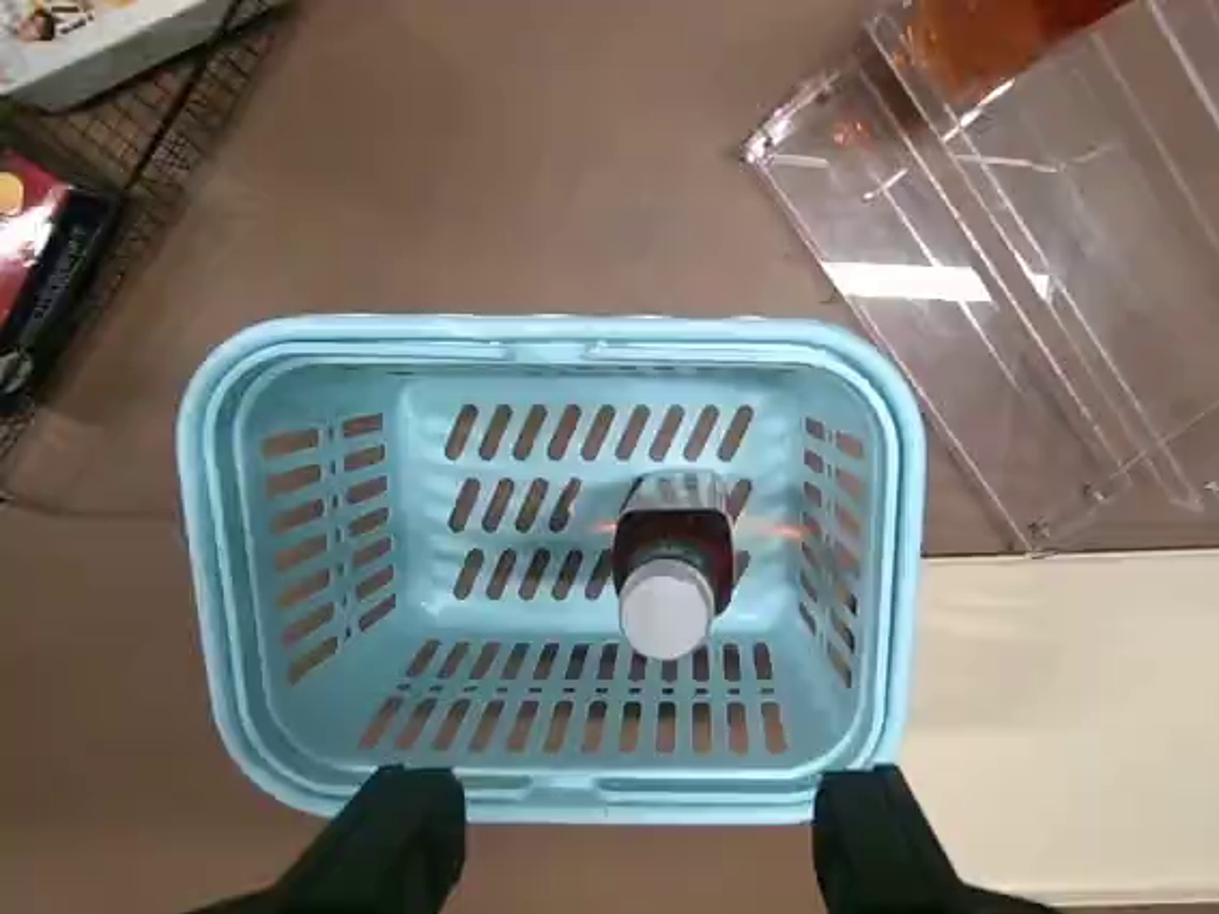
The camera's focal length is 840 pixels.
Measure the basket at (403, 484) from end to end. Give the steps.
Actual size ≈ 32.0 cm
Opposite edges: (192, 565), (917, 573)
Size in the image = √((917 - 192)² + (573 - 565)²) = 725 px
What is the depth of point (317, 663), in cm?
43.9
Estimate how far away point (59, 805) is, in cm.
59.6
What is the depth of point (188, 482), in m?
0.356
